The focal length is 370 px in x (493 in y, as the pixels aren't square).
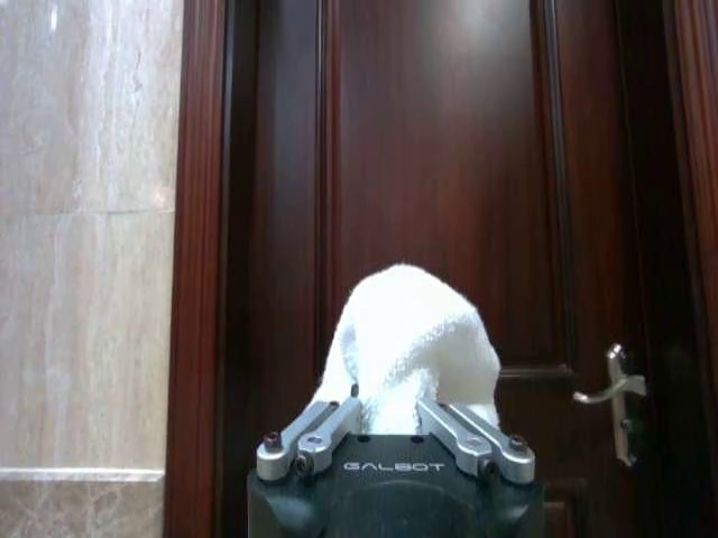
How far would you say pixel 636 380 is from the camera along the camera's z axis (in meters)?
0.574

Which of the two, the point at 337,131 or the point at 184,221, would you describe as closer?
the point at 184,221

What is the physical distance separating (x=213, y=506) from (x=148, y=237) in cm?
32.6

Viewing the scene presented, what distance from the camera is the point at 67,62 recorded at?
0.627 meters

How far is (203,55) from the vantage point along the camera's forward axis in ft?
1.904

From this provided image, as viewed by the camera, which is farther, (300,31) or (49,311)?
(300,31)

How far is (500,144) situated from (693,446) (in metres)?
0.460

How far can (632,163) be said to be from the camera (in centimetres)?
64.4

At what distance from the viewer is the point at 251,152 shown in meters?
0.654

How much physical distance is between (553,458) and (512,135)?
0.431m

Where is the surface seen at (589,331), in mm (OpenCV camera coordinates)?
(390, 77, 627)

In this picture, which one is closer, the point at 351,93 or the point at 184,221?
the point at 184,221

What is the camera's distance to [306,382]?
643 millimetres

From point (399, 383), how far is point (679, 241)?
0.610 metres

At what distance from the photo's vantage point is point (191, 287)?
21.38 inches

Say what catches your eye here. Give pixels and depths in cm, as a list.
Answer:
- towel (406, 350): 18.1 cm

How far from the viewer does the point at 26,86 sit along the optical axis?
2.051 feet

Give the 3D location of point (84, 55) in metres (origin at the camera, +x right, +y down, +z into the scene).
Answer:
(-0.479, -0.279, 0.627)
